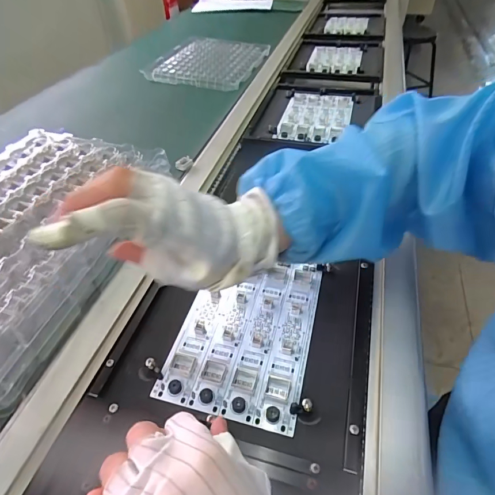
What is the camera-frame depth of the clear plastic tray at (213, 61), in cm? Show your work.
Edge pixels: (140, 72), (270, 47)
True size parallel to the image plane ≈ 34.9 cm
Apparent size = √((270 - 140)² + (72 - 47)²) = 132 px
Focal length ≈ 360 px
Depth = focal length × true size / apparent size = 360 × 34.9 / 132 = 95.2 cm
